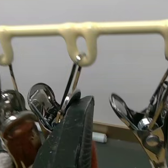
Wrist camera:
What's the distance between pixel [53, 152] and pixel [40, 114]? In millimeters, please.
45mm
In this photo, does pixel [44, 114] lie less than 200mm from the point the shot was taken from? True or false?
true
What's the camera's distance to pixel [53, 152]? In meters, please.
0.064m
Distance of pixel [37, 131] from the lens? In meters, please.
0.114m
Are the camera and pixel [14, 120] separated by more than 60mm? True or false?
true
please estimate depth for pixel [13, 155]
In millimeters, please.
108mm
